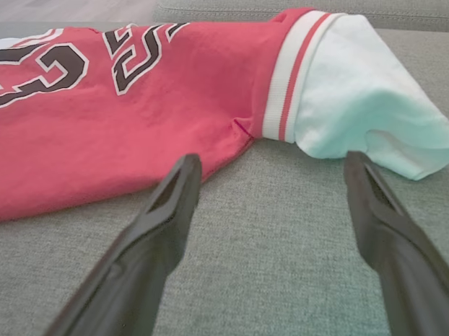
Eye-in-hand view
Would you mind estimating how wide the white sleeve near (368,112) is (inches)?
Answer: Approximately 2.4 in.
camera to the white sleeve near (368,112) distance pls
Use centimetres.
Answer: I'd estimate 16.7 cm.
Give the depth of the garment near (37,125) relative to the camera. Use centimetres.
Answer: 19.7 cm or so.
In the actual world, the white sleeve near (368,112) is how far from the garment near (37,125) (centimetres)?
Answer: They're about 17.8 cm apart.
